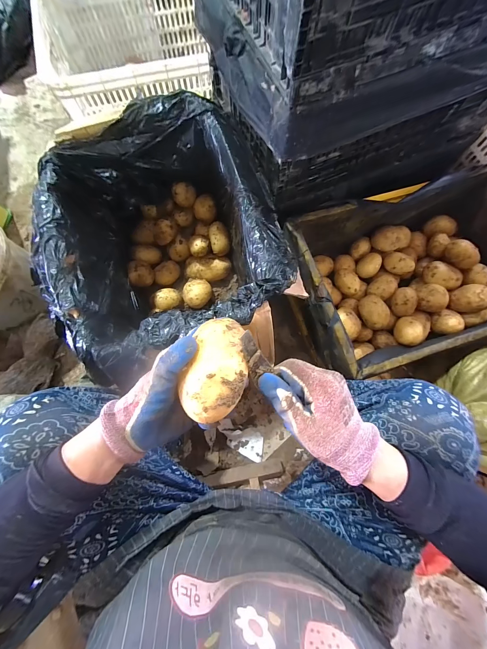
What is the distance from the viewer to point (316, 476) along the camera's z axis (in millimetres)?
367

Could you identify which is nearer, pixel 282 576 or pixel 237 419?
pixel 282 576

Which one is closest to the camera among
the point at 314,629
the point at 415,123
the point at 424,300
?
the point at 314,629

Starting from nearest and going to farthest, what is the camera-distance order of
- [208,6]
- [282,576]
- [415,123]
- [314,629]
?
[314,629]
[282,576]
[208,6]
[415,123]

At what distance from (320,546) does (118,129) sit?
2.618 ft

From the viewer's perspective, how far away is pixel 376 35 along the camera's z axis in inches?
13.92

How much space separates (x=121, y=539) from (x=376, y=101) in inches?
29.58

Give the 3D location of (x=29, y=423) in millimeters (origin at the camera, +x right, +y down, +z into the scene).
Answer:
(-226, 105, 268)

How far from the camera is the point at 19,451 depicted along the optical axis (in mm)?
255

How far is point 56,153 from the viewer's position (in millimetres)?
495

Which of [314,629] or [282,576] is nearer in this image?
[314,629]

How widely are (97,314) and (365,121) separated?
0.595 m

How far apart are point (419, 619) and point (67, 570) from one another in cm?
77.4

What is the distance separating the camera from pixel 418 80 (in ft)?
1.413

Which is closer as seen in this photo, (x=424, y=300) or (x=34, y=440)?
(x=34, y=440)

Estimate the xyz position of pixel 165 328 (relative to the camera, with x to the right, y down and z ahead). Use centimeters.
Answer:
(-12.2, 0.7, 39.7)

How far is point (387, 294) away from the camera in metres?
0.687

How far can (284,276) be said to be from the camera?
0.438 metres

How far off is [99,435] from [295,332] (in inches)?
24.00

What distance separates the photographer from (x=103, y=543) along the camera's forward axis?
0.293 m

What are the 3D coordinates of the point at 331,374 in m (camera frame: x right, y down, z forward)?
(0.087, 0.049, 0.252)

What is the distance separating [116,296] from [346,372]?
1.733 ft

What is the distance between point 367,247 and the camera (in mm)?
758
